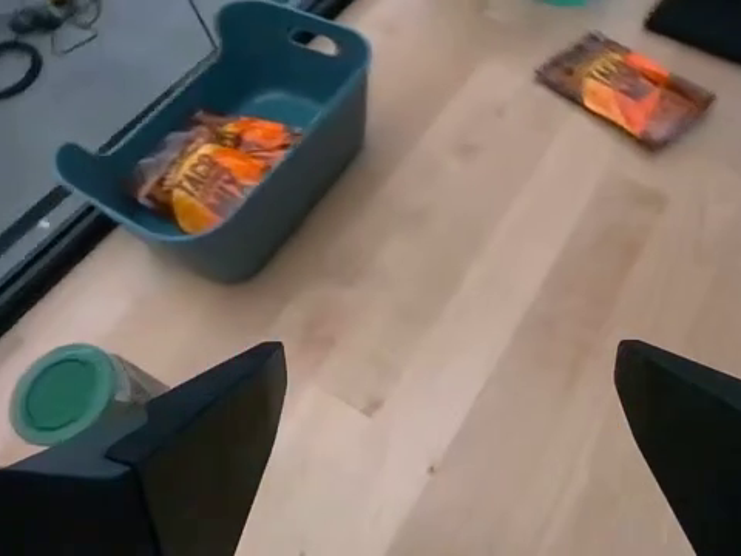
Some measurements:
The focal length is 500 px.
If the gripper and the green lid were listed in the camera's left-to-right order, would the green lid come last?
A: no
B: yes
A: no
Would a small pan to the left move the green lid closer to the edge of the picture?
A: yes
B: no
B: no
